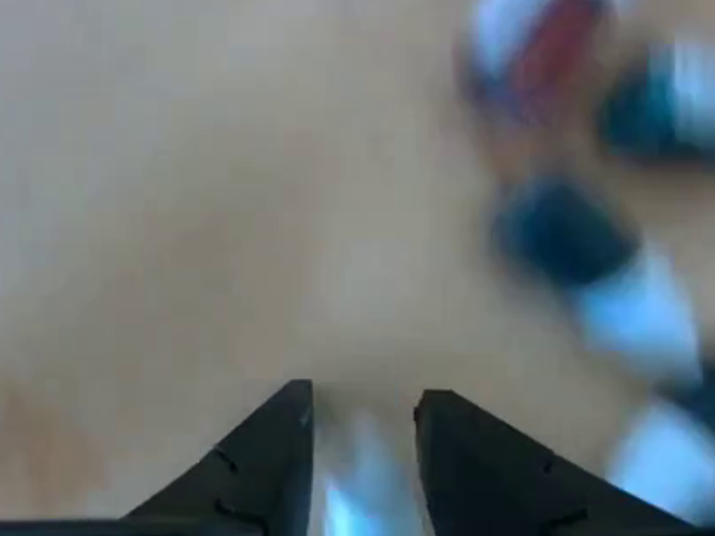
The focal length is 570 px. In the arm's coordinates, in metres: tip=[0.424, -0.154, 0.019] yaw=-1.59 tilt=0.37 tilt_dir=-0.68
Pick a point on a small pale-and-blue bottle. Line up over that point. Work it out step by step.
Small pale-and-blue bottle: at (354, 494)
Where the gripper would land: (361, 401)
Error right in the picture ≈ -0.002 m
Error up in the picture ≈ -0.018 m
Picture right, in the arm's axes = (cos(yaw), sin(yaw)) = (cos(-1.59), sin(-1.59)) = (-0.019, -1.000)
Picture up, in the arm's axes = (-sin(yaw), cos(yaw)) = (1.000, -0.019)
Move = error right × picture right + error up × picture up = -0.002 × (-0.019, -1.000) + (-0.018) × (1.000, -0.019) = (-0.018, 0.002) m
New position = tip + move = (0.424, -0.154) + (-0.018, 0.002) = (0.406, -0.152) m
Length of the move = √((-0.018)² + 0.002²) = 0.018 m
Already lined up (within 0.02 m)? 0.018 < 0.02, so yes
